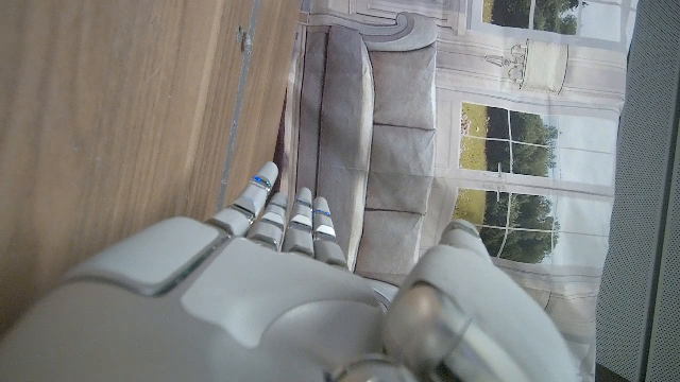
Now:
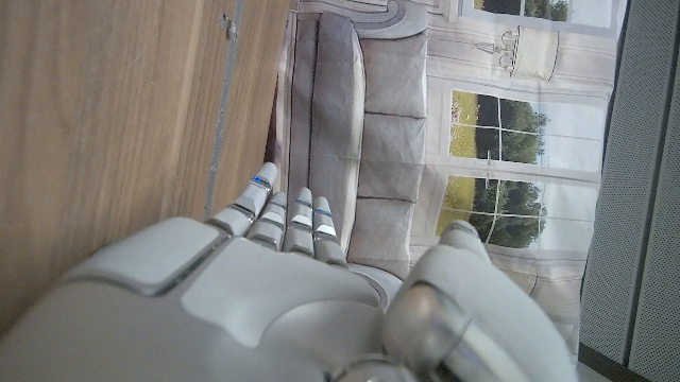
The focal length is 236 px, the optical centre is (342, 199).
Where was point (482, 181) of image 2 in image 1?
[493, 194]
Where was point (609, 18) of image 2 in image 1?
[618, 32]
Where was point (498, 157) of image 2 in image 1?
[509, 170]
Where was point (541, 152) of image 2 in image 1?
[552, 165]
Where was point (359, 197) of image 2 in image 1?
[367, 209]
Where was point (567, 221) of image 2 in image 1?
[581, 235]
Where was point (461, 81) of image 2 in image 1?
[470, 93]
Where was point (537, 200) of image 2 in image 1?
[549, 213]
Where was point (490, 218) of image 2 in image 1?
[501, 231]
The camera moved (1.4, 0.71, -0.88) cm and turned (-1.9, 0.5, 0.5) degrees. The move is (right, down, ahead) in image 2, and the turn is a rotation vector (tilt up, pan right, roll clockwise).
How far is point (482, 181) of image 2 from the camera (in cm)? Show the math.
In image 1: (493, 194)
Lens distortion: small
With the camera's turn undone = (493, 194) rotated by (1.9, -0.5, -0.5) degrees = (490, 185)
Disparity in x = 490 - 482 = 8 px, too small to triangulate
Estimated depth ≈ 56.4 cm
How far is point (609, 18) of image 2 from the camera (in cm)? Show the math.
In image 1: (618, 32)
Lens distortion: small, but non-square pixels can throw off triangulation
Estimated depth ≈ 59.1 cm
